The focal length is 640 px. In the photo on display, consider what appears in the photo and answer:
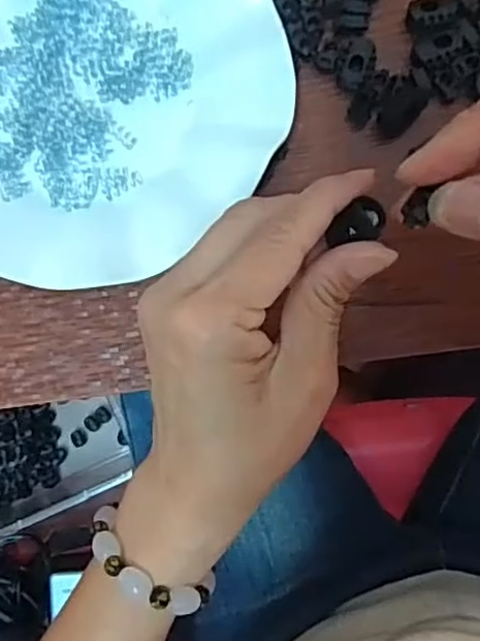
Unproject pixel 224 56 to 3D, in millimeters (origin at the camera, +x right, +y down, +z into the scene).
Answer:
(-8, -122, 304)

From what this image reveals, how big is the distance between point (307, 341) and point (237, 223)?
0.158ft

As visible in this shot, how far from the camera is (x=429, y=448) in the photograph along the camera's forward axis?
51.0cm

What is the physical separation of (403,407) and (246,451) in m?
0.338

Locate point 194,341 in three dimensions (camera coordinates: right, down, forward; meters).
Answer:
(-0.015, 0.007, 0.204)

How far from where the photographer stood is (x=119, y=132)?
0.307m

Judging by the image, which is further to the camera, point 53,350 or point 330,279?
point 53,350

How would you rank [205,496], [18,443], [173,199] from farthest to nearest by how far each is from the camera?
[18,443] > [173,199] > [205,496]

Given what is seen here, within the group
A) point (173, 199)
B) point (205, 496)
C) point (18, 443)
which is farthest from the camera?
point (18, 443)

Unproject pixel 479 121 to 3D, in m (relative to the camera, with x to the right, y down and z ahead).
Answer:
(0.069, -0.058, 0.195)

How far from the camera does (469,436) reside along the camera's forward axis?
0.470 meters

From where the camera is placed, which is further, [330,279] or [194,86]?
[194,86]

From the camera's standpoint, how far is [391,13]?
0.317m

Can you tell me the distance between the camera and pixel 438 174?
20.4 centimetres

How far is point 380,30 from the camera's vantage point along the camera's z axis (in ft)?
1.043

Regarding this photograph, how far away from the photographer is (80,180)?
0.303 meters

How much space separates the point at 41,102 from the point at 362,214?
0.171 meters

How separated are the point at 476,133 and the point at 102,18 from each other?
197 millimetres

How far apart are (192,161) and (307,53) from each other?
2.94 inches

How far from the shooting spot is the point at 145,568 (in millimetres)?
241

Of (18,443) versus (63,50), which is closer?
(63,50)

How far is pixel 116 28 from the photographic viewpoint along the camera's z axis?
309mm

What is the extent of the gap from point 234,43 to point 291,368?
164mm
